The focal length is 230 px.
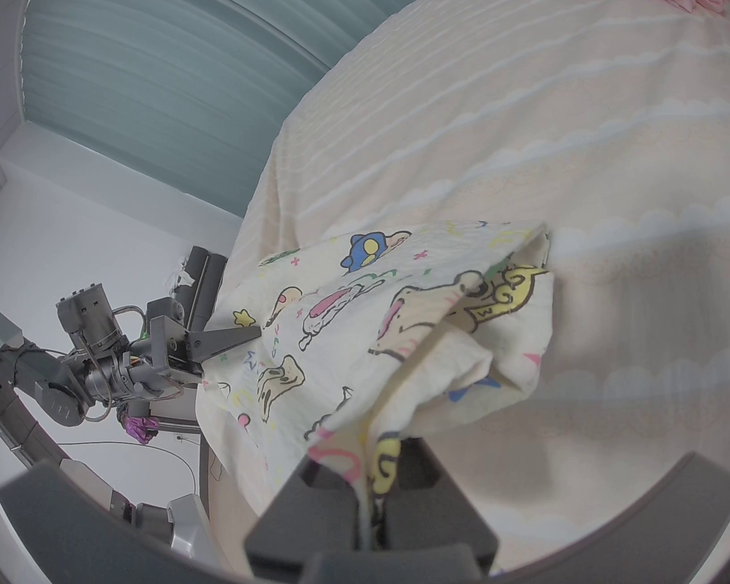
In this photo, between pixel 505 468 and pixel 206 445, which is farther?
pixel 206 445

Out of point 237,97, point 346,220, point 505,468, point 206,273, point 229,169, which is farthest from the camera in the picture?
point 206,273

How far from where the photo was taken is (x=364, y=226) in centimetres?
24.2

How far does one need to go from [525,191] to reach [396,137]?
190 mm

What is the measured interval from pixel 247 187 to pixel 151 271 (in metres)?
1.119

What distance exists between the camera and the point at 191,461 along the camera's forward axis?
60.69 inches

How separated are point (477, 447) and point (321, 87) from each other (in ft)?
3.752

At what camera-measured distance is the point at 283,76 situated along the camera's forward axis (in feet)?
3.060

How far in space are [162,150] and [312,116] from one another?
162.3 cm

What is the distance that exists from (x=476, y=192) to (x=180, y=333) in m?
0.290

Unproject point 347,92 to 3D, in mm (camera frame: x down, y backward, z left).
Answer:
(-495, -464, 42)

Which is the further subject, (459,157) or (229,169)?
(229,169)

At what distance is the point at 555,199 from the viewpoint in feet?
0.367

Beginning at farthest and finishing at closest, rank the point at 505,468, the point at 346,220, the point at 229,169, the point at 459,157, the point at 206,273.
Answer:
the point at 206,273 → the point at 229,169 → the point at 346,220 → the point at 459,157 → the point at 505,468

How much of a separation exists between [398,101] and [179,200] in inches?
89.08

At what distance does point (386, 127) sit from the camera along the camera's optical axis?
0.914ft

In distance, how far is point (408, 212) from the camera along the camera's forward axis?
202 mm

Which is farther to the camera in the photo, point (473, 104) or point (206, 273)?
point (206, 273)

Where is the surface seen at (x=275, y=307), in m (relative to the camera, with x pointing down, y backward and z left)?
(0.017, -0.234, 0.093)

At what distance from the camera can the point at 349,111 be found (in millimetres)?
398

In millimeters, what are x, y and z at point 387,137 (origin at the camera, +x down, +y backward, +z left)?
(-200, -266, -30)

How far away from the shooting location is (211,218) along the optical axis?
1.872 m

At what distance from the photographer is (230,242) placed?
78.72 inches
